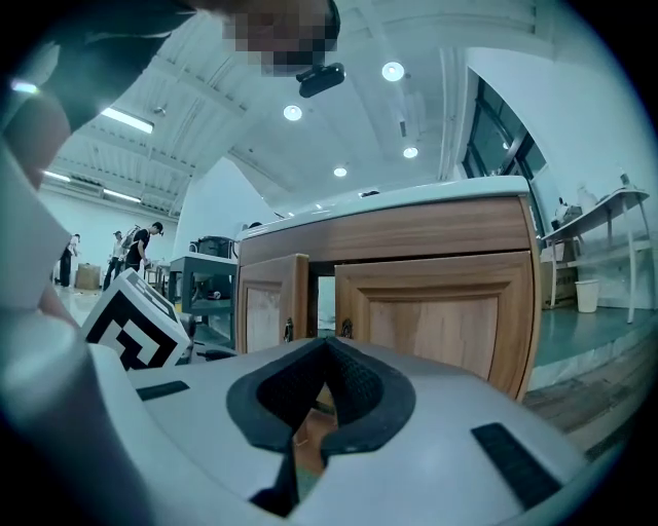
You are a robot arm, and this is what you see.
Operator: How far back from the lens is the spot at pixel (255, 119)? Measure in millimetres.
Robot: 1494mm
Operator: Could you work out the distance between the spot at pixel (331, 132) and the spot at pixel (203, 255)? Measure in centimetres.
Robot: 566cm
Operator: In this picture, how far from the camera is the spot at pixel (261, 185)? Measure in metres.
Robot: 7.11m
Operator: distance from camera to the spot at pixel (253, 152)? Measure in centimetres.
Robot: 517cm
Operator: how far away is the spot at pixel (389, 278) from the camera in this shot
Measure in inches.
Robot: 8in
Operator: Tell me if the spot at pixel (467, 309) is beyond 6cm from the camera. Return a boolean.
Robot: true
